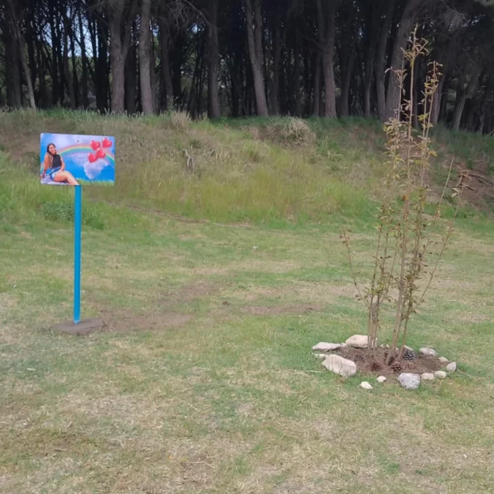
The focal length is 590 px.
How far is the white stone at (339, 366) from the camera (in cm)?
441.0
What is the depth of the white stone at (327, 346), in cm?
481.6
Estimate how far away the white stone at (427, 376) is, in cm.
435.7
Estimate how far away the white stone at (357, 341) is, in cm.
487.9
